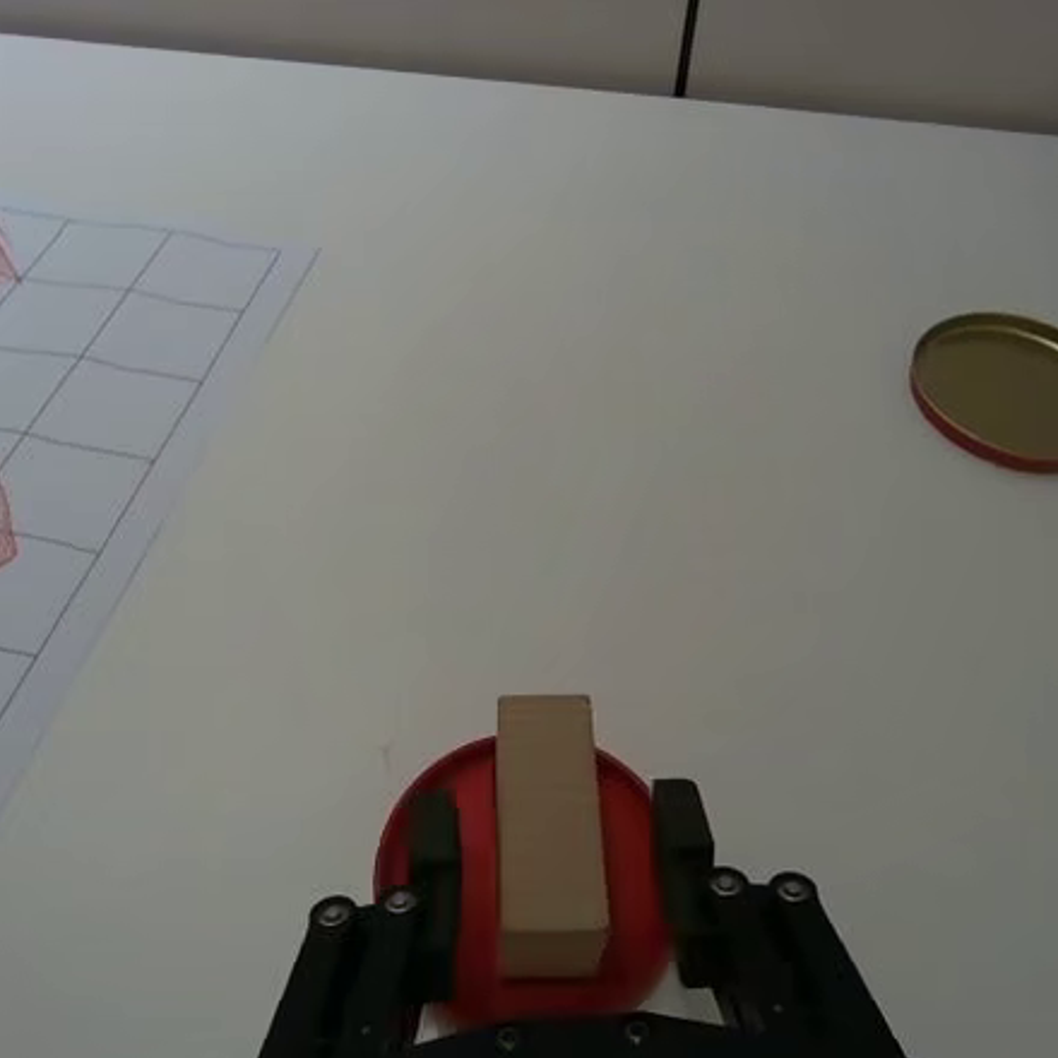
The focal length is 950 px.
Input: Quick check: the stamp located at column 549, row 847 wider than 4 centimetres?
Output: no
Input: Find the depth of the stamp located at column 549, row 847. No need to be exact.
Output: 16 centimetres
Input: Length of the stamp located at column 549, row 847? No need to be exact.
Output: 5 centimetres
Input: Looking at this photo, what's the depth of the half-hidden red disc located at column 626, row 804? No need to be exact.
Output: 21 centimetres
